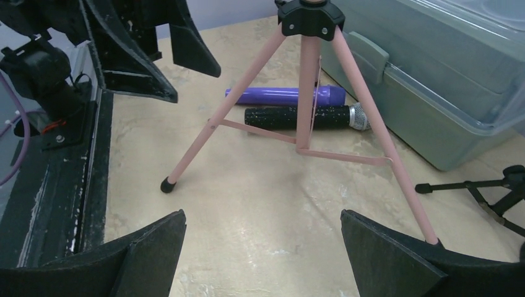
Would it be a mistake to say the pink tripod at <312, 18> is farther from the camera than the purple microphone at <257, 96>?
yes
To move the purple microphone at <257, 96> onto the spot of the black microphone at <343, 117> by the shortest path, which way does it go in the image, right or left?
right
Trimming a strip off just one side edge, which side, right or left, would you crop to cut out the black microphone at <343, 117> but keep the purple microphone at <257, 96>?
right
